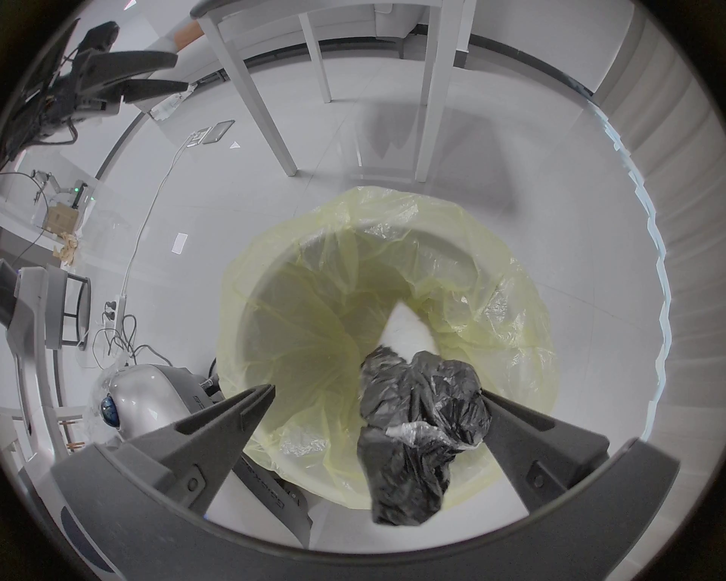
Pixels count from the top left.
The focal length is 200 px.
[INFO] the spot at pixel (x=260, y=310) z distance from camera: 14.5 cm
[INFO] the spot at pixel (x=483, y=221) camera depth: 38.7 cm
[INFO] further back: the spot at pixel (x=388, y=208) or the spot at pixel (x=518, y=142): the spot at pixel (x=518, y=142)
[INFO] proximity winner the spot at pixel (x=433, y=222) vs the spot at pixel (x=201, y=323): the spot at pixel (x=433, y=222)
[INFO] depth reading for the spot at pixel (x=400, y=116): 47.4 cm
